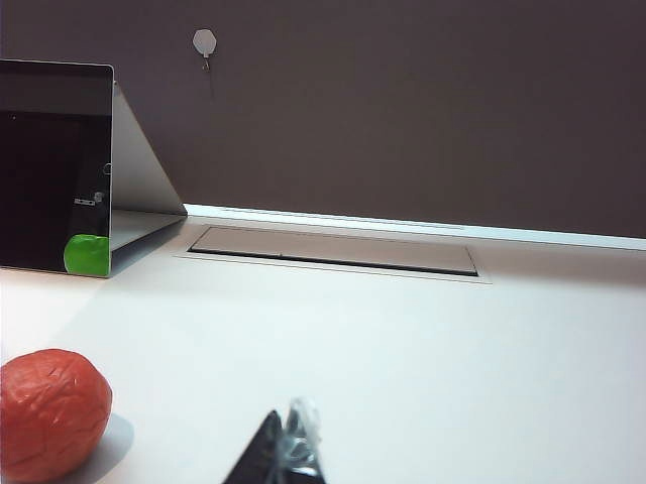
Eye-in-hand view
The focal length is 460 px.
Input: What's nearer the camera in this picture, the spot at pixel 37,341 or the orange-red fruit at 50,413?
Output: The orange-red fruit at 50,413, by the look of it.
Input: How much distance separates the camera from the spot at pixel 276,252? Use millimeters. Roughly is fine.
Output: That's 607 mm.
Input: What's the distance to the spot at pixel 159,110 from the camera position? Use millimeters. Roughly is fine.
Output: Depth: 659 mm.
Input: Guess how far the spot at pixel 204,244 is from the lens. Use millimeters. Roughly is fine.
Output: Roughly 621 mm.
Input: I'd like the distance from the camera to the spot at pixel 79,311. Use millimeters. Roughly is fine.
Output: I'd say 455 mm.
